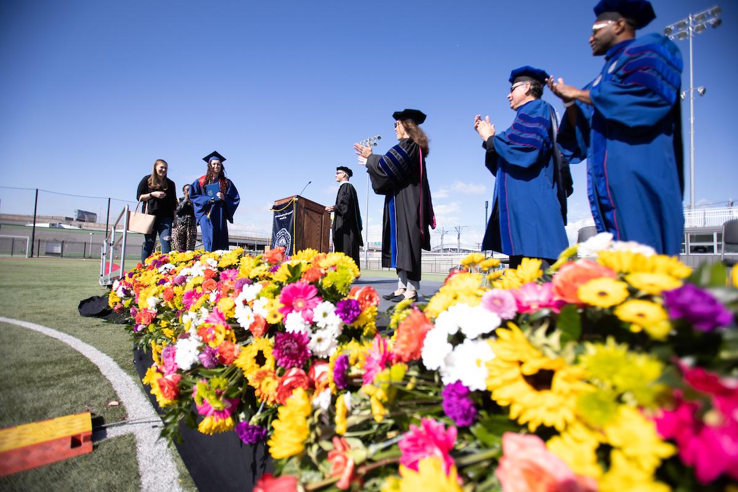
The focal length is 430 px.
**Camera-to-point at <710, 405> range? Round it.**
1.0m

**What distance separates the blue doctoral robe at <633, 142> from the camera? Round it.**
2.3m

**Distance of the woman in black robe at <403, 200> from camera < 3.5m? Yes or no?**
no

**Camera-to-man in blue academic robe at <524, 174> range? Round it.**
3.3m

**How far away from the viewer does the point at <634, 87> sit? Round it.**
2.2m

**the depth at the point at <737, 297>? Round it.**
1.0m

